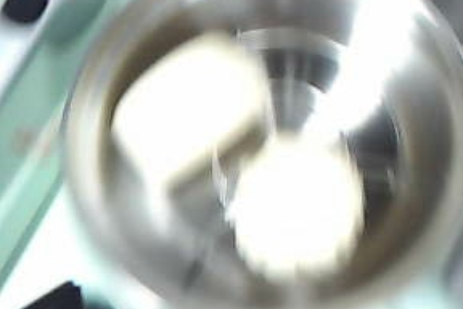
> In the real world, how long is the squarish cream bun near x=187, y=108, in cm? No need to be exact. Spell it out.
six centimetres
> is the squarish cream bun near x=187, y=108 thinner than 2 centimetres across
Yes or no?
no
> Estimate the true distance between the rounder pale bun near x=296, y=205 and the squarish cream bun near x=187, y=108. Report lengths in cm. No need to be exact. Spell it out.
six centimetres
